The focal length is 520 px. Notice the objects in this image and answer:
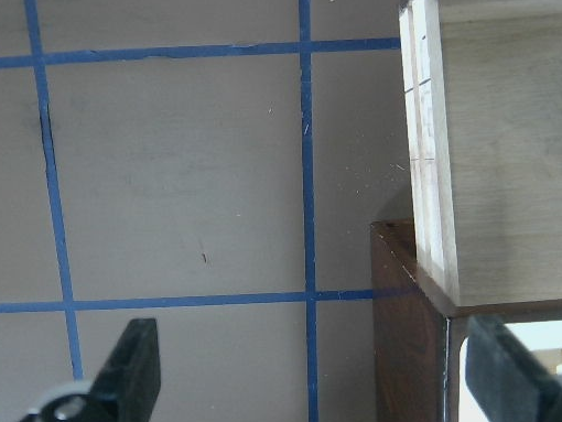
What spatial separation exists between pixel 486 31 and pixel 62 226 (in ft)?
1.295

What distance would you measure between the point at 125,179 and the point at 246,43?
0.165m

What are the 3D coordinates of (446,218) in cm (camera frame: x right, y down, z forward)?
(10.1, 0.5, 31.6)

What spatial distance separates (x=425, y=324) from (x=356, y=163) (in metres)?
0.194

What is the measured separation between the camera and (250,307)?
50.2 centimetres

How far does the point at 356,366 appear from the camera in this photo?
1.696 ft

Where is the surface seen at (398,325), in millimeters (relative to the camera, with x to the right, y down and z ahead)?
(89, 87, 394)

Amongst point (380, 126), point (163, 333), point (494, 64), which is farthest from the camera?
point (163, 333)

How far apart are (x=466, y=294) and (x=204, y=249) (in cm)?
23.7

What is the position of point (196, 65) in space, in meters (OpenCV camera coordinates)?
(-0.074, -0.129, 0.451)

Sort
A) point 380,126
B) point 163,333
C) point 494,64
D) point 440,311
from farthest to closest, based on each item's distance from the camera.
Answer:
1. point 163,333
2. point 380,126
3. point 494,64
4. point 440,311

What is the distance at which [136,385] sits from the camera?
12.3cm

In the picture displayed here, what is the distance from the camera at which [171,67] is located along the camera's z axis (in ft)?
1.481

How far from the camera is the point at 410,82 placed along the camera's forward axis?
0.345m

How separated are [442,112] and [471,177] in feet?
0.246

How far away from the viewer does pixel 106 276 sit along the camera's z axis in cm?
49.3

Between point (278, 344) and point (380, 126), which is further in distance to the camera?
point (278, 344)

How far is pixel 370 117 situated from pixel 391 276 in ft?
0.484

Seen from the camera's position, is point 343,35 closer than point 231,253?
Yes

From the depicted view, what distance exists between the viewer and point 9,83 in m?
0.452

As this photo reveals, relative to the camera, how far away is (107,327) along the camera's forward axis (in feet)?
1.657

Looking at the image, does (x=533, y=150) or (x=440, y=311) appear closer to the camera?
(x=440, y=311)

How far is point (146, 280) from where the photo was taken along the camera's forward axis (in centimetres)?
49.5
